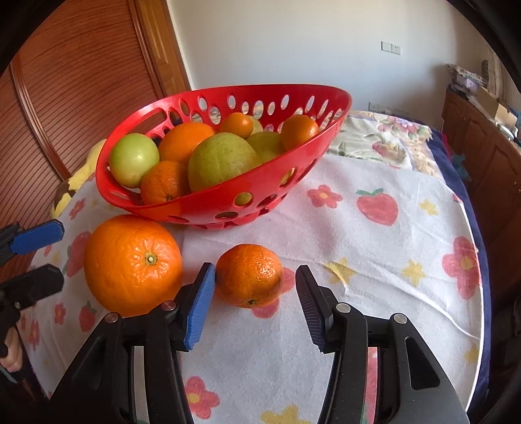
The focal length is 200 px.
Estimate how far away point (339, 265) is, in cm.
14.9
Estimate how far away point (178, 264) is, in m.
0.122
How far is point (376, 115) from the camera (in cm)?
82.3
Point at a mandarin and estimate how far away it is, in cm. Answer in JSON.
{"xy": [250, 276], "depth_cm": 10.9}
